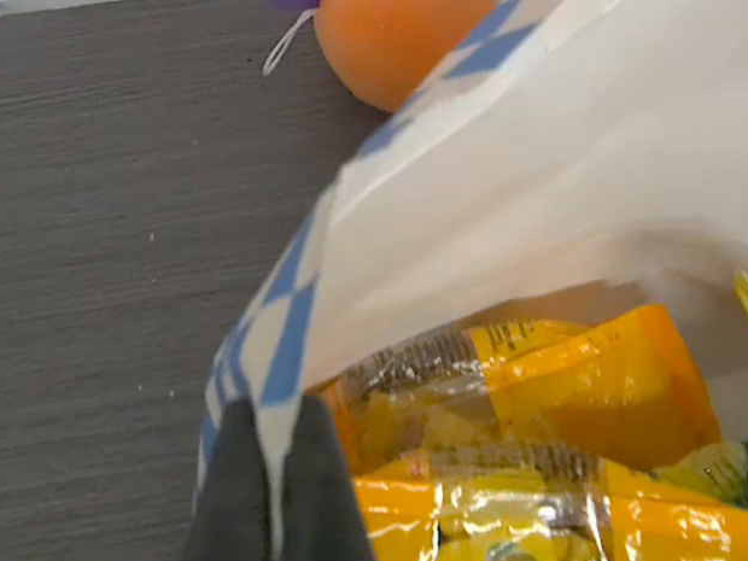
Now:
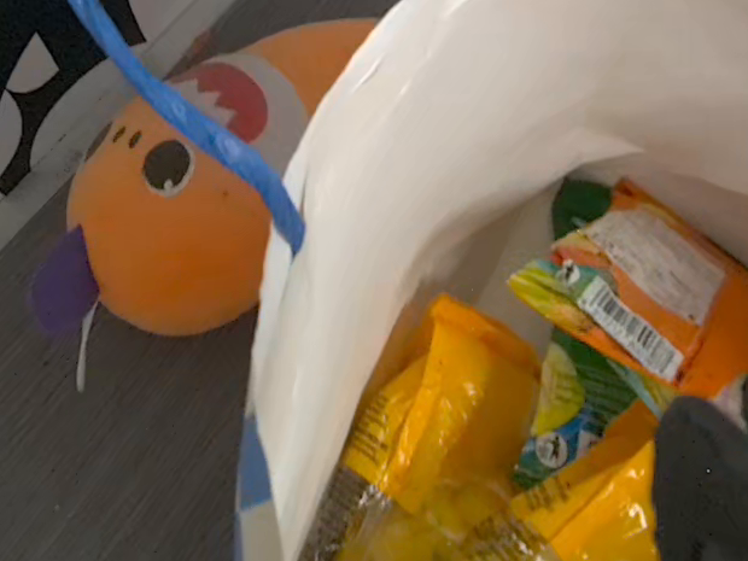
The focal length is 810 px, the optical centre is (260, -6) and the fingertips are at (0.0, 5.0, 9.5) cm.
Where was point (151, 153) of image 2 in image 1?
out of view
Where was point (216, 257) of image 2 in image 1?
[412, 23]
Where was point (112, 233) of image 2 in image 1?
out of view
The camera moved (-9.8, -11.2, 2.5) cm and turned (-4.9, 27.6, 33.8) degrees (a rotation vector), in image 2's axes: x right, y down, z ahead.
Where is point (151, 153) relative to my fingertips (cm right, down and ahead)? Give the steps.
Match in image 1: out of view, so can't triangulate
Depth ≈ 35.0 cm
Right of the camera ≈ -4.7 cm
Down from the camera ≈ 6.5 cm
Offset = (right, down, depth) − fingertips = (-4.7, 6.5, 35.0) − (0.0, 5.0, 9.5) = (-4.7, 1.5, 25.5) cm
Would closing now pinch that exact spot? no
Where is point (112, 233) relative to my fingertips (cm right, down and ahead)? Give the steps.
Match in image 1: out of view, so can't triangulate
Depth ≈ 34.3 cm
Right of the camera ≈ -6.3 cm
Down from the camera ≈ 9.5 cm
Offset = (right, down, depth) − fingertips = (-6.3, 9.5, 34.3) − (0.0, 5.0, 9.5) = (-6.3, 4.5, 24.8) cm
Would closing now pinch that exact spot? no
